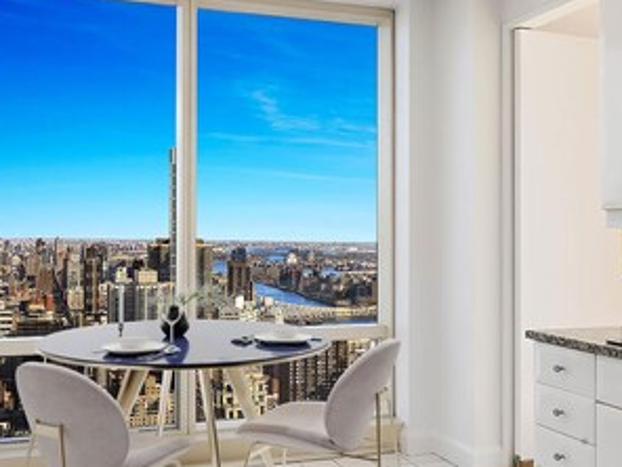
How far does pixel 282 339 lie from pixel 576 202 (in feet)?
6.82

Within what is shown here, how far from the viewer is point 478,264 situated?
12.9 ft

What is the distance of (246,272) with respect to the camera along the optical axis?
4068mm

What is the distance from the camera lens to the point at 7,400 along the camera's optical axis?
11.6ft

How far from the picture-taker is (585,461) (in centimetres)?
242

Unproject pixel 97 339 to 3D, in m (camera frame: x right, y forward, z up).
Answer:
(-0.86, 2.77, -0.43)

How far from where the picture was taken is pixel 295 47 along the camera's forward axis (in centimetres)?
430

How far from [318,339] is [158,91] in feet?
6.02

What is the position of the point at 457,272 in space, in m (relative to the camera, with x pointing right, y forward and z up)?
(0.80, 4.07, -0.23)

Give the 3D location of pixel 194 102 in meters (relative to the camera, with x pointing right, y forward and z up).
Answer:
(-0.65, 3.97, 0.72)

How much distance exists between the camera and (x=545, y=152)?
4000 mm

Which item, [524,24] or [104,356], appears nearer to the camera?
[104,356]

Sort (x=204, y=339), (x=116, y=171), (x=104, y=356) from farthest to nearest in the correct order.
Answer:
1. (x=116, y=171)
2. (x=204, y=339)
3. (x=104, y=356)

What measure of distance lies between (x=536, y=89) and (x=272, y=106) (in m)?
1.43

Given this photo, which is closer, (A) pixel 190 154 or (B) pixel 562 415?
(B) pixel 562 415

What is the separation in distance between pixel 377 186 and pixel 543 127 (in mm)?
962

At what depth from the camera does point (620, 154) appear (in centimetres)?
271

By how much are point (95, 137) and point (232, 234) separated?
0.91 m

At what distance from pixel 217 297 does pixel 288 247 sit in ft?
2.47

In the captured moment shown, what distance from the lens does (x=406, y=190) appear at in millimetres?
4245

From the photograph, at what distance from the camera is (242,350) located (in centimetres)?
263

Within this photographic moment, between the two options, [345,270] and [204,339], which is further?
[345,270]

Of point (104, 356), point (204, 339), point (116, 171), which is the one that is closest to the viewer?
point (104, 356)
